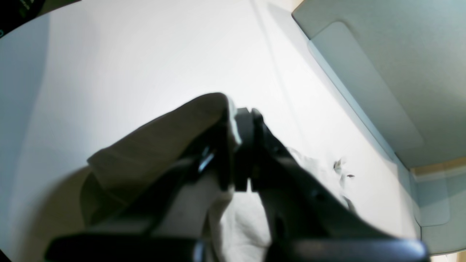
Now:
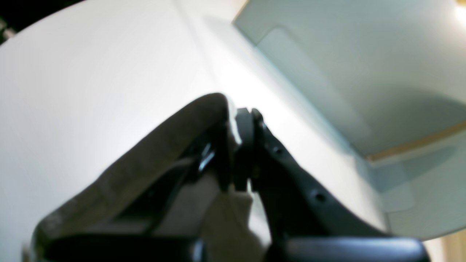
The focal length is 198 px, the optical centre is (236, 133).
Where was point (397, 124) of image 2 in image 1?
[451, 138]
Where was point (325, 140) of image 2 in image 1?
[369, 142]
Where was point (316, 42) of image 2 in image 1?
[376, 41]
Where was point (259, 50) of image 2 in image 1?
[313, 44]
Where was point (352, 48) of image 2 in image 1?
[415, 51]
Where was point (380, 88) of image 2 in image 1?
[439, 97]
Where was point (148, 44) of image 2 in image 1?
[223, 24]
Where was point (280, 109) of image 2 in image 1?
[329, 103]
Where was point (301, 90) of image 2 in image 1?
[352, 89]
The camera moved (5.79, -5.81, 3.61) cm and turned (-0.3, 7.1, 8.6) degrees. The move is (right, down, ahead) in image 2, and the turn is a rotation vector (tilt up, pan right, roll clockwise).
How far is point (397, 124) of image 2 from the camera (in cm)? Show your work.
In image 1: (451, 138)
Lens distortion: too large to triangulate
Depth by eye ≈ 68.6 cm
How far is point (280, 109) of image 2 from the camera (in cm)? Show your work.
In image 1: (329, 103)
Lens distortion: small
Without the rotation = (329, 103) rotated by (0.3, -7.1, -8.6) degrees = (295, 92)
Shift in y = 92 − 109 = -17 px
Pixels from centre = 92 − 133 = -41 px
Depth = (focal length × move down − pixels from centre × move ahead) ÷ shift = (198 × (-5.81) − (-41) × 3.61) ÷ (-17) = (-1150.38 − (-148.01)) ÷ (-17) = -1002.37 ÷ (-17) = 59.0 cm
